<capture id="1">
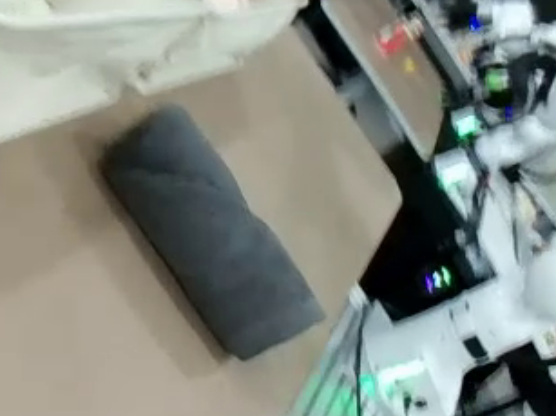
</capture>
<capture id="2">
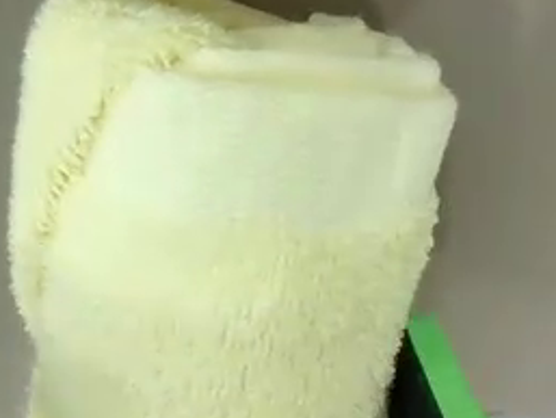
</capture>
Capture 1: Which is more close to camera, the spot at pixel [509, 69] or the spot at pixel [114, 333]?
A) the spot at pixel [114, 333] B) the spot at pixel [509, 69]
A)
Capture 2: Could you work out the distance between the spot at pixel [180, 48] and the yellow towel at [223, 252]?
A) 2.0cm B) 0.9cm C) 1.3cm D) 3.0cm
D)
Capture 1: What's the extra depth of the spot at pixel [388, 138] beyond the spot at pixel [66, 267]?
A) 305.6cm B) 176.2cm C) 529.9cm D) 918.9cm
B)
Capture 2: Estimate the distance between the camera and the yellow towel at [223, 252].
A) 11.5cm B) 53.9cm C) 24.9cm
A)
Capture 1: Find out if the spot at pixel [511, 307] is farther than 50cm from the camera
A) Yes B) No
A)
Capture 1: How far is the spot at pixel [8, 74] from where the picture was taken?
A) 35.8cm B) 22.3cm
A)
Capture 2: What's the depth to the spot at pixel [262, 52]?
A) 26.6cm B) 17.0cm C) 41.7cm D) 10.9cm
D)
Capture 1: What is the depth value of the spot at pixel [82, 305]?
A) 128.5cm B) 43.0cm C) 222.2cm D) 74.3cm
B)
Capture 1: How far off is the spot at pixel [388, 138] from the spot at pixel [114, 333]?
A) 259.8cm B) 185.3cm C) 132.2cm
B)
